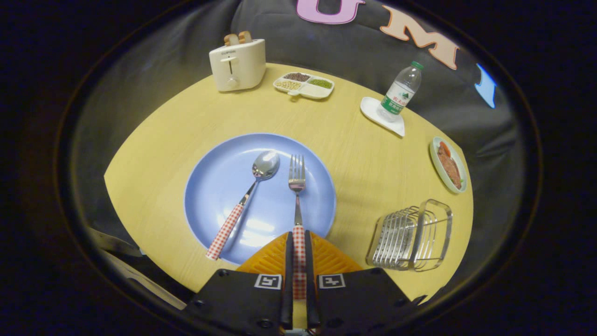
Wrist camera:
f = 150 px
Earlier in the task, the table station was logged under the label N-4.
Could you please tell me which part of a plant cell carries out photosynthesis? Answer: The chloroplast
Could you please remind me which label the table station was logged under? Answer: The table station was logged under the label N-4.
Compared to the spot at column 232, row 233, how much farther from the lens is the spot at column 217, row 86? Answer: 0.136 meters behind.
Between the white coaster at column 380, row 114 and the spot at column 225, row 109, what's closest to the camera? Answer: The spot at column 225, row 109 is the nearer one.
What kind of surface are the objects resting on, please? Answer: A light wooden-looking tabletop
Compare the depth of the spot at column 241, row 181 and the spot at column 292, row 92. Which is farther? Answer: Farther: the spot at column 292, row 92
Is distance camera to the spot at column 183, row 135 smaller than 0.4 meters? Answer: Yes.
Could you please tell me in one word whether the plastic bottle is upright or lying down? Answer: Upright
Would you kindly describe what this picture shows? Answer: A gripper reaches toward a fork beside a spoon on a blue plate, on a table that also holds a toaster, a bottle, dishes of food and a metal rack.
